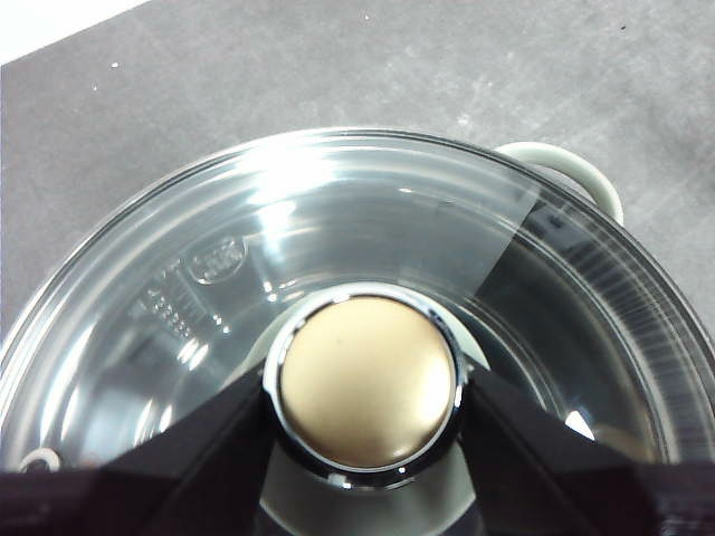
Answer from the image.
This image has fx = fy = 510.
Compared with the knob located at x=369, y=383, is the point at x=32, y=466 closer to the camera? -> No
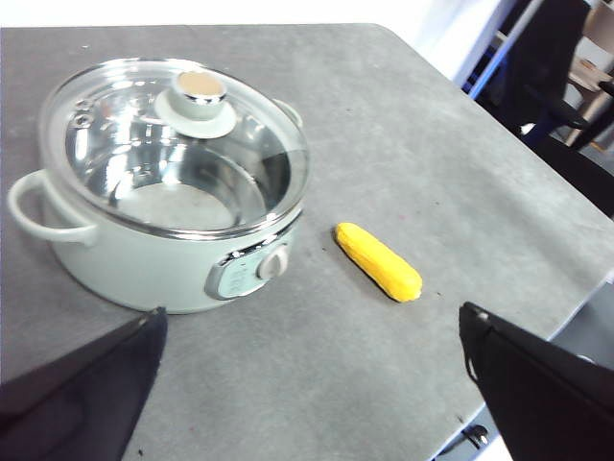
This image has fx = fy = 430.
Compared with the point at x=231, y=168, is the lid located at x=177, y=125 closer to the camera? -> Yes
